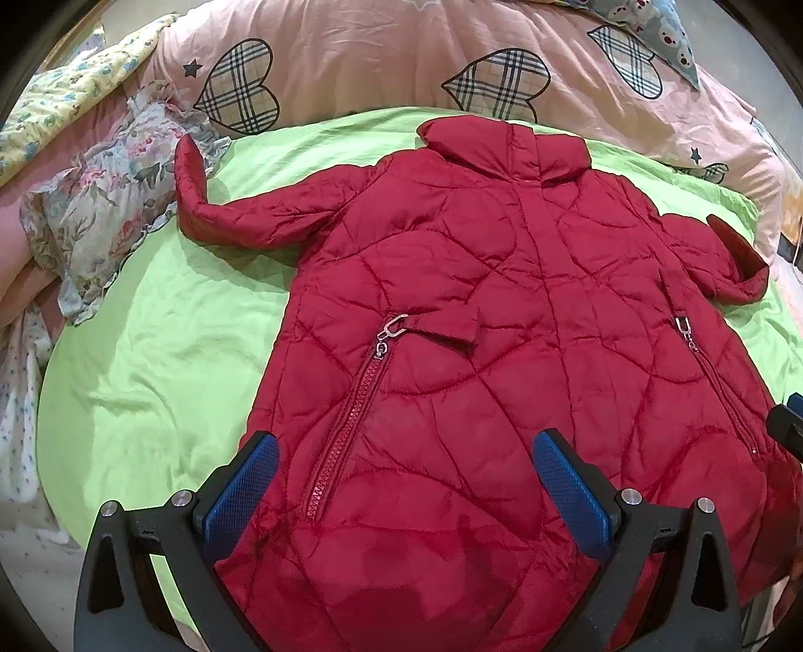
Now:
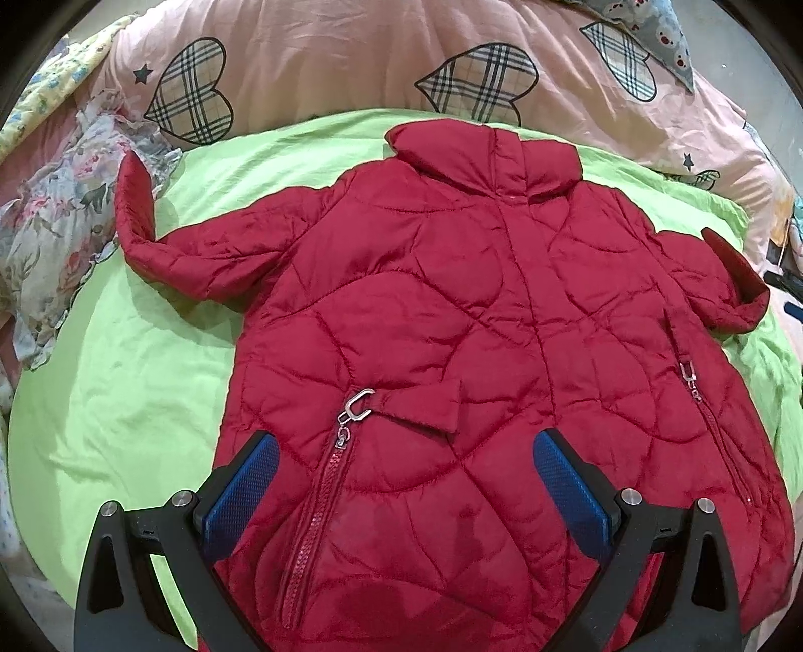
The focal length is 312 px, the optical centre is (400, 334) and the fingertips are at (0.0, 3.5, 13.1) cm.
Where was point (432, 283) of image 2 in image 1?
[456, 239]
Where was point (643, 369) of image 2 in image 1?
[639, 319]
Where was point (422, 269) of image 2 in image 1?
[448, 229]
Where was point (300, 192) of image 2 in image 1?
[348, 169]
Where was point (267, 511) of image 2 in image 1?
[308, 407]
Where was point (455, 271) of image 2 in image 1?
[476, 231]
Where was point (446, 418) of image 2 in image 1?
[467, 330]
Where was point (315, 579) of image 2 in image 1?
[345, 469]
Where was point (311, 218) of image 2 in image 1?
[359, 188]
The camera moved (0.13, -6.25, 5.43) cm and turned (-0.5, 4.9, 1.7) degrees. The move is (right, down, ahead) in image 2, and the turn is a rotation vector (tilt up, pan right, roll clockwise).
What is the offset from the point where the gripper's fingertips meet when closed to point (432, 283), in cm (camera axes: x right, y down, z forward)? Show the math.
Same point in image 1: (456, 239)
Lens distortion: too large to triangulate
Depth by eye: about 27.6 cm
Right of the camera = (x - centre x) * depth / focal length = (432 - 400) * 27.6 / 312 = 2.8 cm
Down from the camera = (y - centre y) * depth / focal length = (283 - 334) * 27.6 / 312 = -4.5 cm
From the fingertips = (right, down, depth) - fingertips = (2.8, -4.5, 27.6) - (0.0, 3.5, 13.1) = (2.8, -8.0, 14.5) cm
Would closing now pinch that exact spot? no
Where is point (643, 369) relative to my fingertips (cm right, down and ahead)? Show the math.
Same point in image 1: (639, 319)
Lens distortion: too large to triangulate
Depth by eye: about 24.1 cm
Right of the camera: about 24.3 cm
Down from the camera: about 3.6 cm
From the fingertips = (right, down, depth) - fingertips = (24.3, 3.6, 24.1) - (0.0, 3.5, 13.1) = (24.3, 0.1, 11.0) cm
Would closing now pinch that exact spot? no
